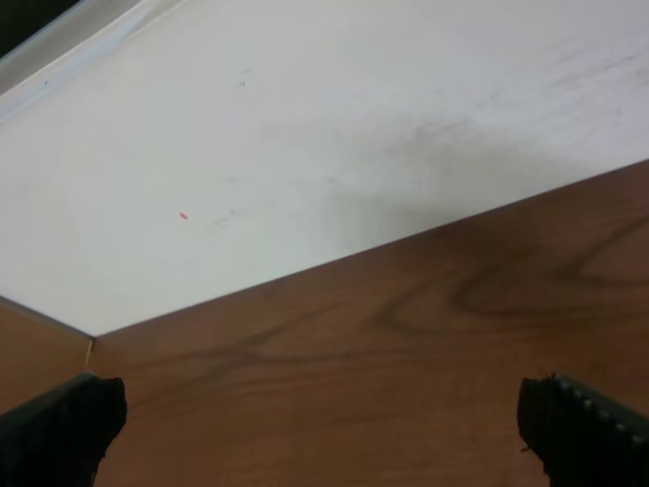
Work out whether the white wall @ (292, 163) or the surface at (396, 261) is the more distant one.
=> The surface at (396, 261)
Let me check the distance from the surface at (480, 126) to the white wall @ (292, 163).
=> Roughly 186 mm
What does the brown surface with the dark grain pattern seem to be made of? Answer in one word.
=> Wood
Seen from the camera, which is farther off, the surface at (338, 107) or the surface at (200, 340)?
=> The surface at (200, 340)
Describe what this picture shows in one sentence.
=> A smudged white surface meets a brown wood-grain surface along a slanted edge, with two dark gripper fingers visible at the lower left and lower right.
In this image, which is closer: the surface at (626, 444) or the surface at (84, 19)?
=> The surface at (626, 444)
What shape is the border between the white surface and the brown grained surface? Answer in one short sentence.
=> It is a straight diagonal line.
